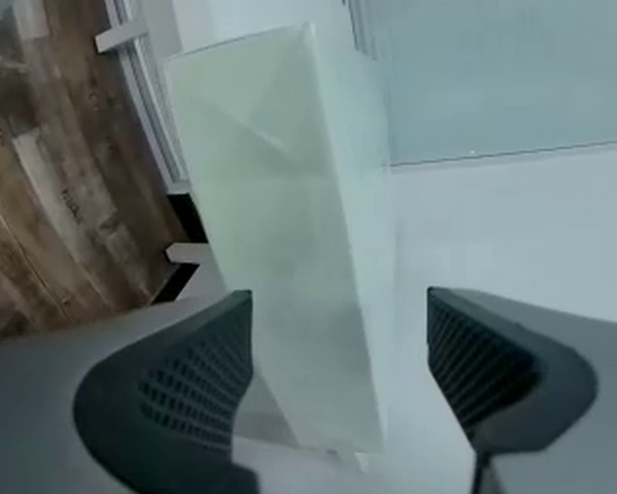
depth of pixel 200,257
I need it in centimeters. 99.0cm
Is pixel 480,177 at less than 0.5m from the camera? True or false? False
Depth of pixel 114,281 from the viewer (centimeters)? 83.4cm
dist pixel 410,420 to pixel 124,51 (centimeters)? 115.3cm
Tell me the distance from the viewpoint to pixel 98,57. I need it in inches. 25.7in
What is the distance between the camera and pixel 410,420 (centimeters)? 55.2cm
